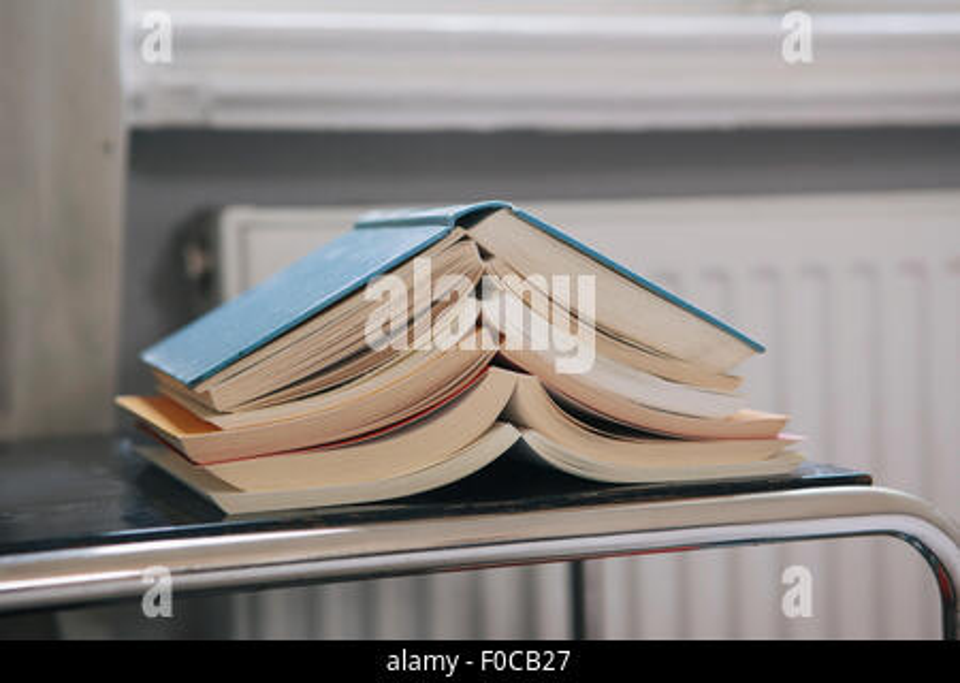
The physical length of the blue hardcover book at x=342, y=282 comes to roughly 23.3 centimeters.
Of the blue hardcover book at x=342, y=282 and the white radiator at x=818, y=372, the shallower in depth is the blue hardcover book.
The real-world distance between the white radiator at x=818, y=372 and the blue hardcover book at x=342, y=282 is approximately 44.3 centimeters.
